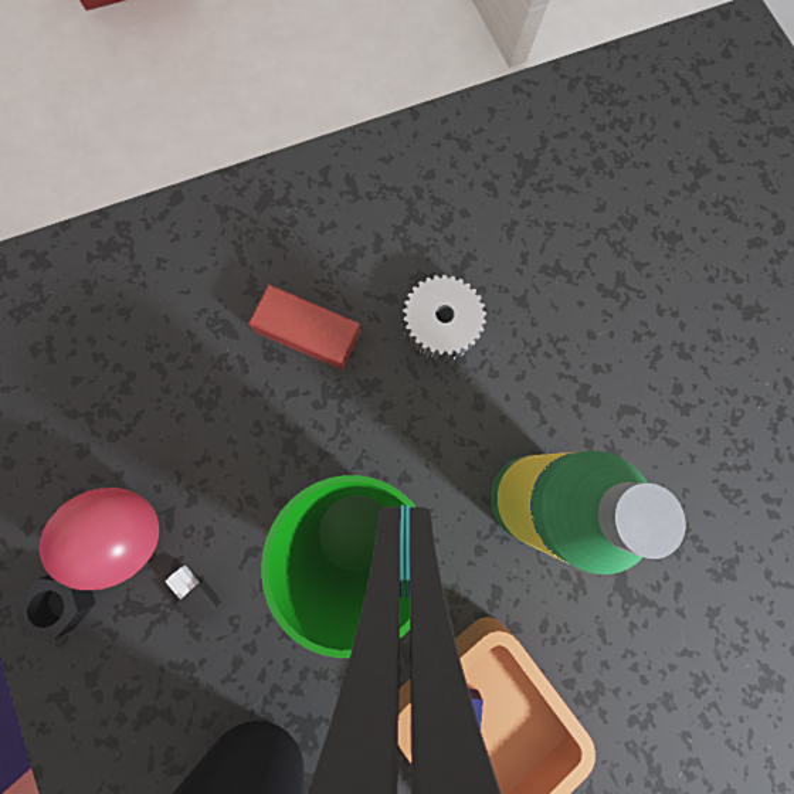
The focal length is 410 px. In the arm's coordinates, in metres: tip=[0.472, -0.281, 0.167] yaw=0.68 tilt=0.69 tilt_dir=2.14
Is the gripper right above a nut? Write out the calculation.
Nut: at (41, 614)
Spot straight below the gripper: (391, 496)
Gap right in the image: about -0.210 m
Gap up in the image: about -0.076 m
Image right, in the arm's axes = (cos(yaw), sin(yaw)) = (cos(0.68), sin(0.68)) = (0.778, 0.629)
Image up, in the arm's axes = (-sin(yaw), cos(yaw)) = (-0.629, 0.778)
Move = gap right * image right + gap up * image up = -0.210 * (0.778, 0.629) + (-0.076) * (-0.629, 0.778) = (-0.116, -0.191) m
Target = tip + move = (0.472, -0.281) + (-0.116, -0.191) = (0.356, -0.472) m
Length of the move = sqrt((-0.116)^2 + (-0.191)^2) = 0.223 m
Lined up (within 0.02 m)? 0.223 >= 0.02, so no
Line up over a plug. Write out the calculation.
Plug: at (193, 594)
Spot straight below the gripper: (391, 496)
Gap right in the image: about -0.119 m
Gap up in the image: about -0.064 m
Image right, in the arm's axes = (cos(yaw), sin(yaw)) = (cos(0.68), sin(0.68)) = (0.778, 0.629)
Image up, in the arm's axes = (-sin(yaw), cos(yaw)) = (-0.629, 0.778)
Move = gap right * image right + gap up * image up = -0.119 * (0.778, 0.629) + (-0.064) * (-0.629, 0.778) = (-0.052, -0.125) m
Target = tip + move = (0.472, -0.281) + (-0.052, -0.125) = (0.420, -0.406) m
Length of the move = sqrt((-0.052)^2 + (-0.125)^2) = 0.135 m
Already lined up (within 0.02 m)? 0.135 >= 0.02, so no
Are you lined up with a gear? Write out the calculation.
Gear: at (448, 306)
Spot straight below the gripper: (391, 496)
Gap right in the image: about 0.044 m
Gap up in the image: about 0.126 m
Image right, in the arm's axes = (cos(yaw), sin(yaw)) = (cos(0.68), sin(0.68)) = (0.778, 0.629)
Image up, in the arm's axes = (-sin(yaw), cos(yaw)) = (-0.629, 0.778)
Move = gap right * image right + gap up * image up = 0.044 * (0.778, 0.629) + 0.126 * (-0.629, 0.778) = (-0.045, 0.126) m
Target = tip + move = (0.472, -0.281) + (-0.045, 0.126) = (0.427, -0.155) m
Length of the move = sqrt((-0.045)^2 + 0.126^2) = 0.134 m
Lined up (within 0.02 m)? 0.134 >= 0.02, so no
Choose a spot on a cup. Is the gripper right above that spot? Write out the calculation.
Cup: at (326, 560)
Spot straight below the gripper: (391, 496)
Gap right in the image: about -0.038 m
Gap up in the image: about -0.047 m
Image right, in the arm's axes = (cos(yaw), sin(yaw)) = (cos(0.68), sin(0.68)) = (0.778, 0.629)
Image up, in the arm's axes = (-sin(yaw), cos(yaw)) = (-0.629, 0.778)
Move = gap right * image right + gap up * image up = -0.038 * (0.778, 0.629) + (-0.047) * (-0.629, 0.778) = (0.000, -0.060) m
Target = tip + move = (0.472, -0.281) + (0.000, -0.060) = (0.472, -0.341) m
Length of the move = sqrt(0.000^2 + (-0.060)^2) = 0.060 m
Lined up (within 0.02 m)? 0.060 >= 0.02, so no
